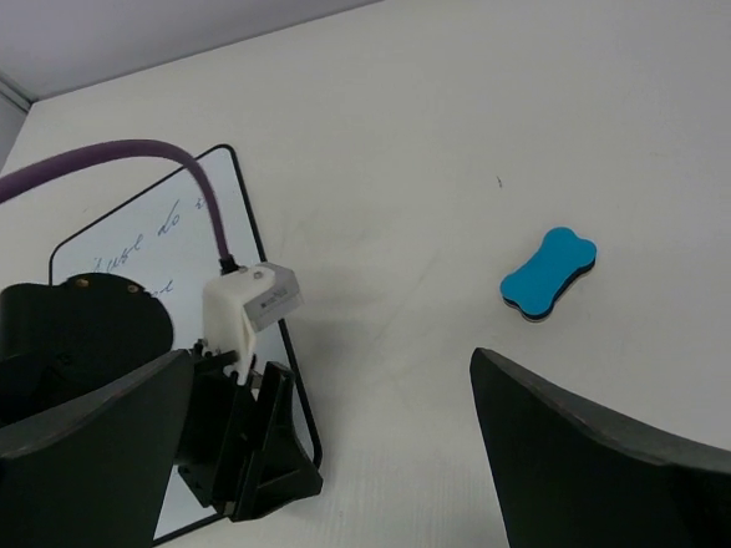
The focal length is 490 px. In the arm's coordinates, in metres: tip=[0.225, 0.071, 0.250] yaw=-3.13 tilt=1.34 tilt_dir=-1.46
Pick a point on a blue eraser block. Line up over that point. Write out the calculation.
Blue eraser block: pixel (563, 258)
Spot straight below the gripper: (463, 460)
Offset right in the image ≈ 0.094 m
Offset up in the image ≈ 0.140 m
Image right, in the arm's axes = (cos(yaw), sin(yaw)) = (cos(-3.13), sin(-3.13)) = (-1.000, -0.012)
Image up, in the arm's axes = (-sin(yaw), cos(yaw)) = (0.012, -1.000)
Move = offset right × image right + offset up × image up = 0.094 × (-1.000, -0.012) + 0.140 × (0.012, -1.000) = (-0.092, -0.141) m
Goal = tip + move = (0.225, 0.071) + (-0.092, -0.141) = (0.133, -0.070) m
Length of the move = √((-0.092)² + (-0.141)²) = 0.168 m
Lined up already (within 0.02 m)? 0.168 ≥ 0.02, so no
